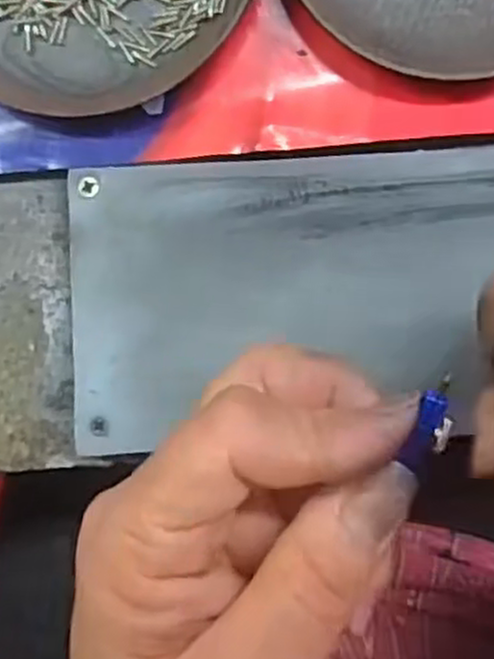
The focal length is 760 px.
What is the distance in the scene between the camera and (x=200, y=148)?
0.246 m

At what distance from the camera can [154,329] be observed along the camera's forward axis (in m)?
0.250

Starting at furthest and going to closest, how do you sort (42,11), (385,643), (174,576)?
(385,643) > (42,11) > (174,576)

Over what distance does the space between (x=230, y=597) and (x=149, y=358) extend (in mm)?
91

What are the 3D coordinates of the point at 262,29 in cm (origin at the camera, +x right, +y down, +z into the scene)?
(0.5, -10.0, 24.4)

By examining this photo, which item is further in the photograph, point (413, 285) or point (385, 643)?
point (385, 643)

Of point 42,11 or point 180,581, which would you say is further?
point 42,11

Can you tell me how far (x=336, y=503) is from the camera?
0.589 feet

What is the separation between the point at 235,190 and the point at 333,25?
61 mm

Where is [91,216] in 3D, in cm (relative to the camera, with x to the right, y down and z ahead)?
(-5.1, -3.7, 24.9)

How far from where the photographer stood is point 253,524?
199mm

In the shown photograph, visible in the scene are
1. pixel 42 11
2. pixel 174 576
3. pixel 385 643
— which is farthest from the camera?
pixel 385 643

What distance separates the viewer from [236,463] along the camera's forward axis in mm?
164

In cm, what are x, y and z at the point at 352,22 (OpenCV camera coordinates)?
(3.3, -9.7, 22.9)

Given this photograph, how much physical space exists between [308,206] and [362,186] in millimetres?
19

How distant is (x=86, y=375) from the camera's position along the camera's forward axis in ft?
0.842

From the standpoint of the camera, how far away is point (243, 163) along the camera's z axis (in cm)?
24.5

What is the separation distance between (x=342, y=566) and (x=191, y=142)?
0.139 meters

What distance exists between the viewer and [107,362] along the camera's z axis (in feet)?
0.835

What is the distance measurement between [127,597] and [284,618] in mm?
34

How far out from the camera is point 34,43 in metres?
0.242

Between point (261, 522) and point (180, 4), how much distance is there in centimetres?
15.8

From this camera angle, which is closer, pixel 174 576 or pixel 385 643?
pixel 174 576
